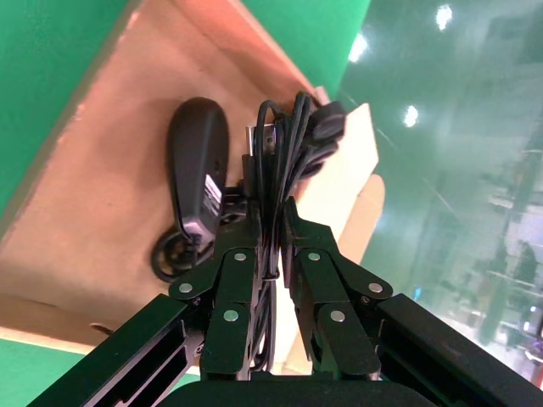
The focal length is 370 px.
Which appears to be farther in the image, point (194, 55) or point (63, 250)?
point (194, 55)

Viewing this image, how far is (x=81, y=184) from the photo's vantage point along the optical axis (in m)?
0.23

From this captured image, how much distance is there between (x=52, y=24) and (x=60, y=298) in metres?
0.17

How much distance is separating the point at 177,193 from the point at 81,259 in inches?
3.10

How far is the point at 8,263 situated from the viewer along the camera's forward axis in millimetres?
212

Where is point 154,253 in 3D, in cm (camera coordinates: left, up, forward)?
(9.0, -3.8, 27.8)

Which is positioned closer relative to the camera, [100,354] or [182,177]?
[100,354]

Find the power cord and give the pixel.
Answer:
(293, 140)

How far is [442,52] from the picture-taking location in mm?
1677

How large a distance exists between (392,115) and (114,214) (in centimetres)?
142.9

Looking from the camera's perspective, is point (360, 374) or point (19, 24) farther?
point (19, 24)

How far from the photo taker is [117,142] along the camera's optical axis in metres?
0.25

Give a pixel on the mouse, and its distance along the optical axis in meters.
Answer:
[198,169], 0.254 meters

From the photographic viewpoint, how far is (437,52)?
5.411 feet

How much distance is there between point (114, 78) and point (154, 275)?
14.7 centimetres

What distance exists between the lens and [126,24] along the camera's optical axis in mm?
221

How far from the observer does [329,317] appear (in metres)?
0.09

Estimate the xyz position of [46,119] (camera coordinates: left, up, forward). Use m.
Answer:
(0.136, 0.051, 0.215)

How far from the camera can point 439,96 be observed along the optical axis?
68.02 inches
